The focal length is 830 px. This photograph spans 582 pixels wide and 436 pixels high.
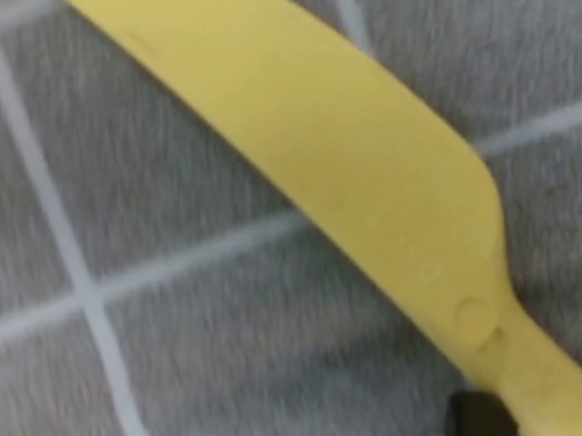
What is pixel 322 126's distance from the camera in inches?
4.64

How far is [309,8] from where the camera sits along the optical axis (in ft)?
0.397

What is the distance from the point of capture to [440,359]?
124 mm

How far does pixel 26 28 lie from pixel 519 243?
0.255 feet

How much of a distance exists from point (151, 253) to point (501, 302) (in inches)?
2.02

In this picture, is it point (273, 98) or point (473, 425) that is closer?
point (473, 425)

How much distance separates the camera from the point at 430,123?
0.118 metres

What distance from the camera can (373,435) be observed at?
0.125m

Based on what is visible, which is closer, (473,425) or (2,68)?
(473,425)

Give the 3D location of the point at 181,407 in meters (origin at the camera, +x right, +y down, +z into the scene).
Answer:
(-0.017, 0.029, 0.126)

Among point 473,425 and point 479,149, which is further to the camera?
point 479,149

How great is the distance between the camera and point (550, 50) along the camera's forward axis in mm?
122

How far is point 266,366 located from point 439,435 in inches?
1.11

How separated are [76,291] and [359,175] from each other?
0.148ft

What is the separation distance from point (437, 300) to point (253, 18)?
1.87 inches

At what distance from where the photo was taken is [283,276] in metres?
0.123

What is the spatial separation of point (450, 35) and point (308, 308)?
1.77 inches

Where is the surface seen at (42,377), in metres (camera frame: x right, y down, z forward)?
(-0.037, 0.024, 0.125)

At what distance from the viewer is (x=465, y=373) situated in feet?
0.398

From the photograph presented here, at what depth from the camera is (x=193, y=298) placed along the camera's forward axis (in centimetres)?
12.4

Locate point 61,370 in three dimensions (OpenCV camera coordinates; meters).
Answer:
(-0.034, 0.023, 0.125)
